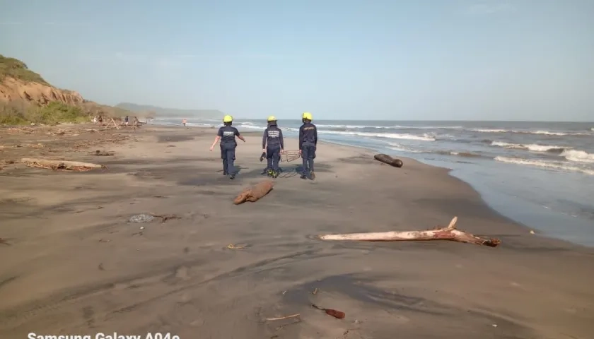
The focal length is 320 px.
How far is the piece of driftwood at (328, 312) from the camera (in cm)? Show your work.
Edge pixels: (311, 306), (345, 316)
Actual size ~ 32.7 cm
Size in the image = sqrt((345 - 311)**2 + (316 - 306)**2) = 35 px
Depth = focal length * actual size / size in the image = 320 * 32.7 / 35 = 299.0 cm
